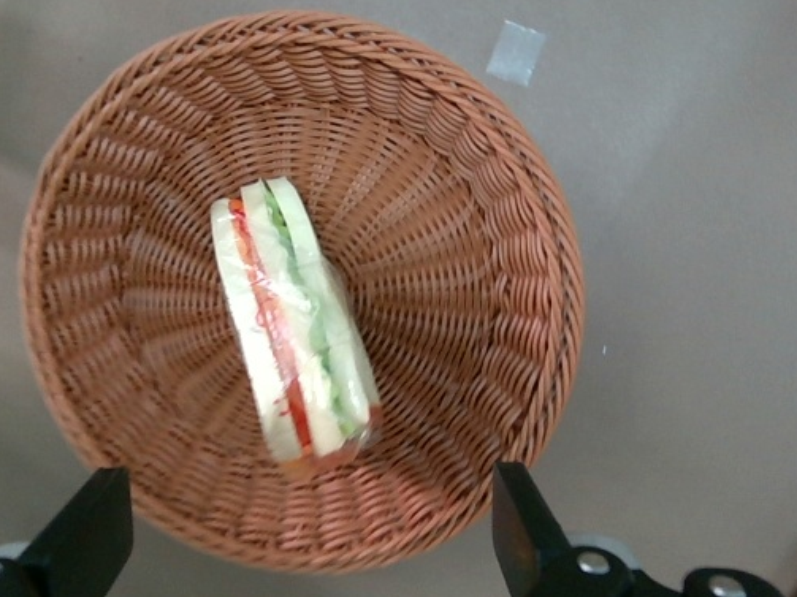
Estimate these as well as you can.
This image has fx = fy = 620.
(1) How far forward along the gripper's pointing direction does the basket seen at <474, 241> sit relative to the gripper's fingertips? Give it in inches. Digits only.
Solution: 7.4
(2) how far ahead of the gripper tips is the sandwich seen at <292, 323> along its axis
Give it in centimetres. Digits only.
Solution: 10.9
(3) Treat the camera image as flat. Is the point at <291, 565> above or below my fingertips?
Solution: Below
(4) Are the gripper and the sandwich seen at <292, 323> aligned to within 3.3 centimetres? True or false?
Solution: True
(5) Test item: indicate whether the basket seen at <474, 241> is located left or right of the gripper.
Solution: right
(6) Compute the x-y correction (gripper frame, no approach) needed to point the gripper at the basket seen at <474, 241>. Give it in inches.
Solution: 3.2 to the right, 1.0 up
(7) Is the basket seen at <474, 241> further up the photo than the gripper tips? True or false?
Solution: True
